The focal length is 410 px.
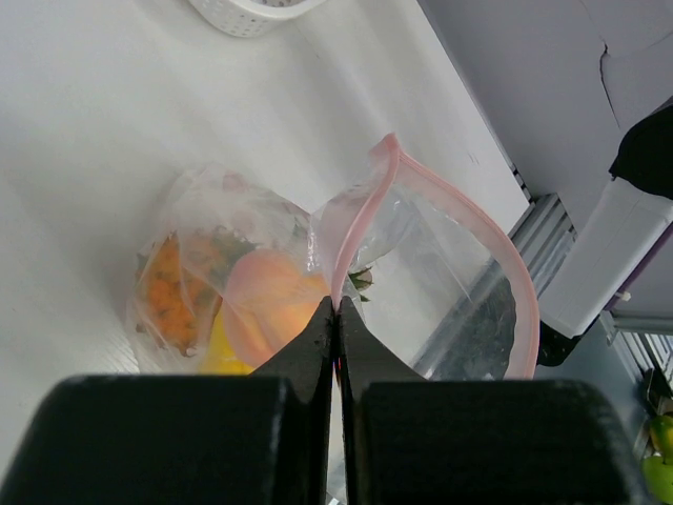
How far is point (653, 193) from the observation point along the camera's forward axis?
1.113 feet

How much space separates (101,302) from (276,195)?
199 mm

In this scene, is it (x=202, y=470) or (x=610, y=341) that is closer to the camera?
(x=202, y=470)

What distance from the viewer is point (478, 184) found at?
0.635 m

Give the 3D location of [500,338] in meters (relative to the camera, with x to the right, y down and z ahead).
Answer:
(0.244, 0.133, 0.614)

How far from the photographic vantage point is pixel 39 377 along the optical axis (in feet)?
1.094

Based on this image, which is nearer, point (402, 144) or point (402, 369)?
point (402, 369)

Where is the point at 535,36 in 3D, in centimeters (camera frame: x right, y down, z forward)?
(28.9, -30.8, 59.6)

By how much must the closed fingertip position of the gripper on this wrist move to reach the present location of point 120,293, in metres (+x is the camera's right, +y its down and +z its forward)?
(-0.192, 0.022, 0.220)

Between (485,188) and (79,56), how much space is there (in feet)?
1.775

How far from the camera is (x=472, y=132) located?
2.097 ft

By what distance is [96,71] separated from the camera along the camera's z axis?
376 mm

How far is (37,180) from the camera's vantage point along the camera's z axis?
0.345m

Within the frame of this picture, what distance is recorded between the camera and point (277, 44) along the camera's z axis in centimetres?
47.5

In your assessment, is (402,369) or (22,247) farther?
(22,247)

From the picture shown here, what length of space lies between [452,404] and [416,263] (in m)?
0.530

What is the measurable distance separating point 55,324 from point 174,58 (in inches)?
10.75

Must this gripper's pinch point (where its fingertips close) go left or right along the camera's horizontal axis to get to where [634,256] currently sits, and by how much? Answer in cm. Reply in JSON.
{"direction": "right", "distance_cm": 27.2}

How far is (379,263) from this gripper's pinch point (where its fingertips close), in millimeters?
378

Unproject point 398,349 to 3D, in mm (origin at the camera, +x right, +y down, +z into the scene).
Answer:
(78, 128, 526)

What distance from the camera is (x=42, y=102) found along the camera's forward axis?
0.353 meters

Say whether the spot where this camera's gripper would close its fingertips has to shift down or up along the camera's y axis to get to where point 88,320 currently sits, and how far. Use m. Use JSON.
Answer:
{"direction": "down", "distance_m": 0.044}

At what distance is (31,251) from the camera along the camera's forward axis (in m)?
0.338

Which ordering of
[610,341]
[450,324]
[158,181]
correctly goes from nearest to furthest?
[158,181], [450,324], [610,341]

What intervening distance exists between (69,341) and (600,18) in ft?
2.330

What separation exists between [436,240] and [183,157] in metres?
0.346

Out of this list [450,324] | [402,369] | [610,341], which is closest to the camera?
[402,369]
